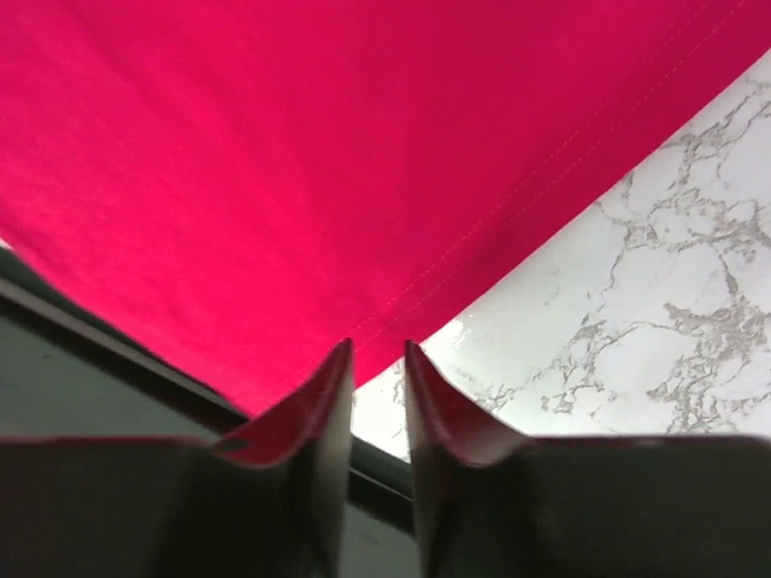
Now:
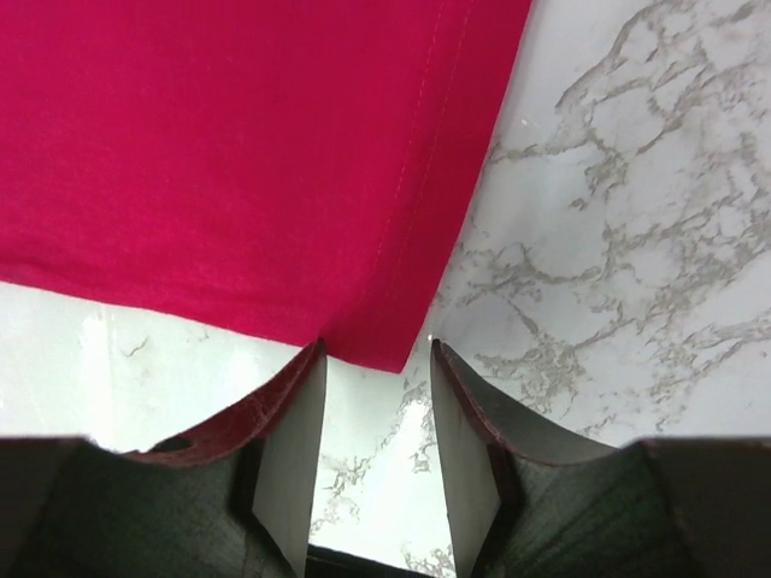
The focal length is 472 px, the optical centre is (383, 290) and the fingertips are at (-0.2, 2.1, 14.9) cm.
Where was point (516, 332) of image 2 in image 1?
[714, 289]
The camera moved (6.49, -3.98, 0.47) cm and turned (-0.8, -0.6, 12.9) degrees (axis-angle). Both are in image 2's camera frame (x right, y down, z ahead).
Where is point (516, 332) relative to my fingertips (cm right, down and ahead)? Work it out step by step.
Match in image 1: (714, 289)
Lens distortion: small
With the camera's turn undone = (714, 289) rotated by (0.8, 0.6, -12.9) degrees = (712, 207)
Shift in x = 712 - 516 = 196 px
Pixels from centre = 712 - 383 = 329 px
Depth = (focal length * move right - pixels from centre * move ahead) / shift = (472 * 6.49 - 329 * 0.47) / 196 = (3063.28 - 154.63) / 196 = 2908.65 / 196 = 14.8 cm
Right of the camera = (x - centre x) * depth / focal length = (516 - 383) * 14.8 / 472 = 4.2 cm
Down from the camera = (y - centre y) * depth / focal length = (332 - 290) * 14.8 / 472 = 1.3 cm
From the fingertips = (right, down, depth) - fingertips = (4.2, 1.3, 14.8) - (-0.2, 2.1, 14.9) = (4.4, -0.8, -0.1) cm
Would the fingertips close on that exact spot? maybe
